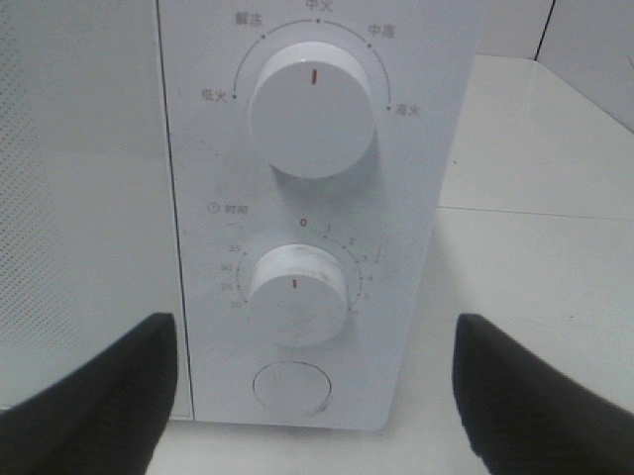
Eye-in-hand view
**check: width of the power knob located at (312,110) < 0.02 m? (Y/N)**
N

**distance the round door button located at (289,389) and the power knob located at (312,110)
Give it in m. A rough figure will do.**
Around 0.14 m

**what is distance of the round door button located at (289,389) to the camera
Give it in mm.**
Around 229 mm

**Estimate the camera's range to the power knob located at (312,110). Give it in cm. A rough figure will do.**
Around 14 cm

